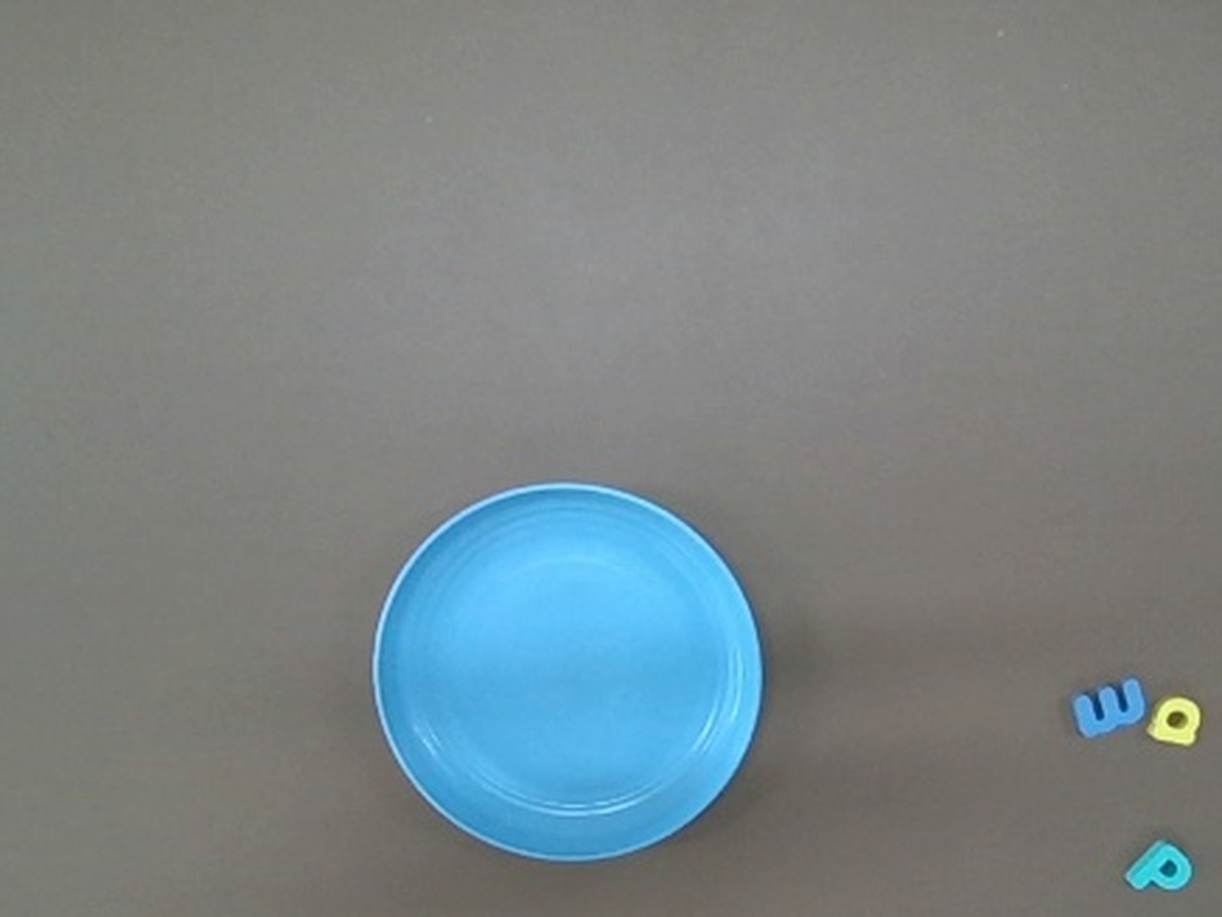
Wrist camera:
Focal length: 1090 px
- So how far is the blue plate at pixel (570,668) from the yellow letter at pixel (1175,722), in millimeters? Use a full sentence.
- As the crow flies, the blue plate at pixel (570,668) to the yellow letter at pixel (1175,722) is 331 mm.
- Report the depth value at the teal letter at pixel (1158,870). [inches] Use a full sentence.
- The camera is separated from the teal letter at pixel (1158,870) by 23.7 in.
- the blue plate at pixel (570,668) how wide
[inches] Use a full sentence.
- The true width of the blue plate at pixel (570,668) is 7.8 in.
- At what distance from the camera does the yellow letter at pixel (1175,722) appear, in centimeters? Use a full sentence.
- From where the picture was taken, the yellow letter at pixel (1175,722) is about 59.3 cm away.
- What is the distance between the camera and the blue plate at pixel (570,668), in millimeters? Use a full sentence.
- From the lens, the blue plate at pixel (570,668) is about 575 mm away.
